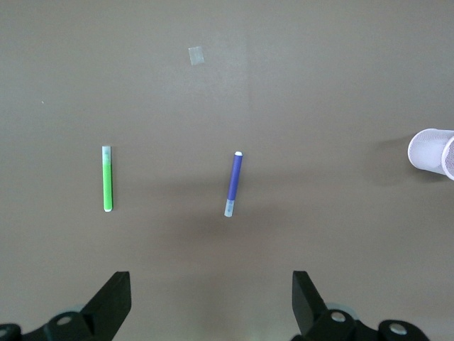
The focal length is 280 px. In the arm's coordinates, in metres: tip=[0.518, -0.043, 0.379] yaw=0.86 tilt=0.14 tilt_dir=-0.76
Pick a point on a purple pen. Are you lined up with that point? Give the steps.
Purple pen: at (238, 155)
Going straight down, the gripper lands at: (225, 160)
Gap right in the image ≈ 0.026 m
Gap up in the image ≈ 0.008 m
Image right, in the arm's axes = (cos(yaw), sin(yaw)) = (cos(0.86), sin(0.86)) = (0.652, 0.758)
Image up, in the arm's axes = (-sin(yaw), cos(yaw)) = (-0.758, 0.652)
Move = gap right × image right + gap up × image up = 0.026 × (0.652, 0.758) + 0.008 × (-0.758, 0.652) = (0.011, 0.025) m
Goal = tip + move = (0.518, -0.043) + (0.011, 0.025) = (0.529, -0.018) m
Distance to move = √(0.011² + 0.025²) = 0.027 m
Lined up (within 0.02 m)? 0.027 ≥ 0.02, so no
